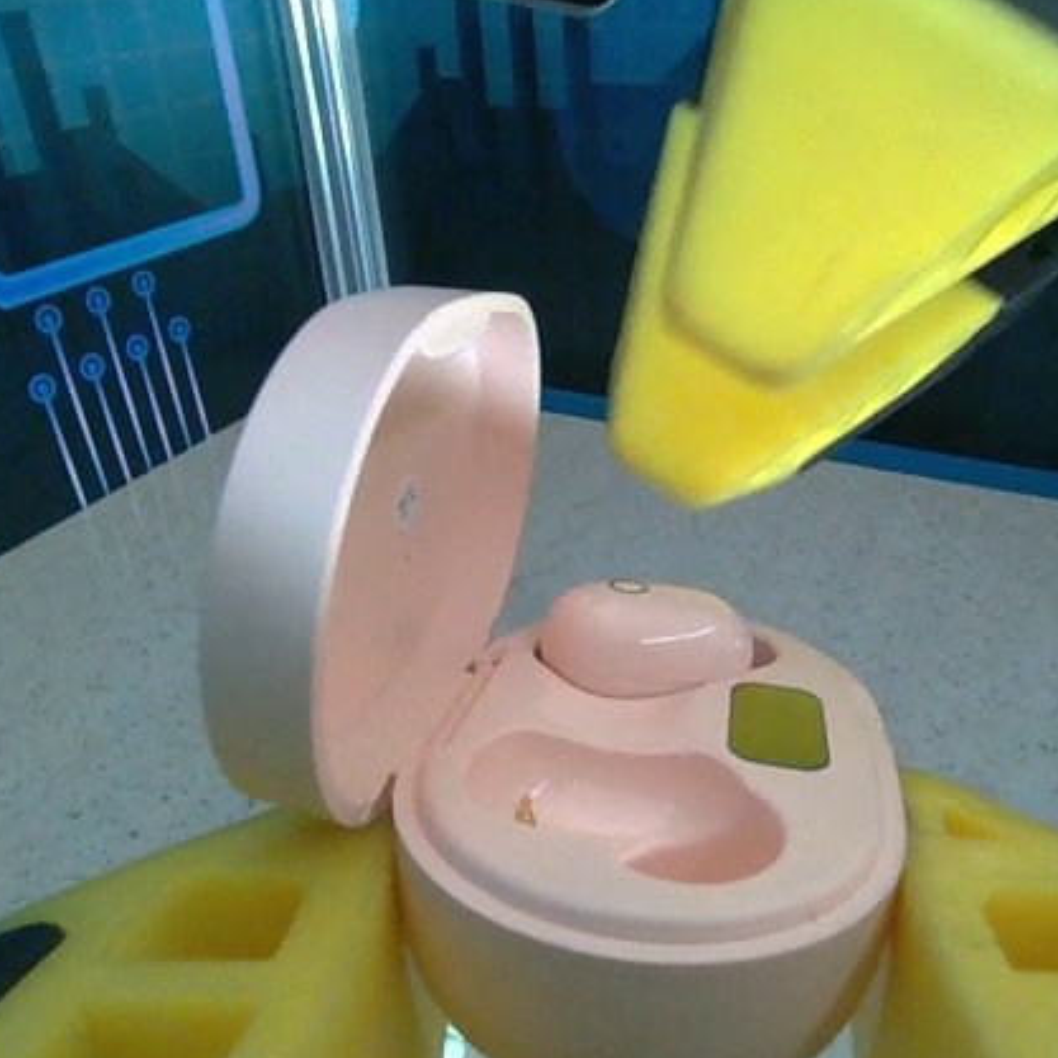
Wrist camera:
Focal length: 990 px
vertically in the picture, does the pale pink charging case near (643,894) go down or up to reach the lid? up
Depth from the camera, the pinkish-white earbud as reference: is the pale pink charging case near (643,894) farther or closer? closer
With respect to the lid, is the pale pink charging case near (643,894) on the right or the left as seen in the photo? right
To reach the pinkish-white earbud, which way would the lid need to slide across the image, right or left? right
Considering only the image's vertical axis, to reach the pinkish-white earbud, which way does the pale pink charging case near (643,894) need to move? up
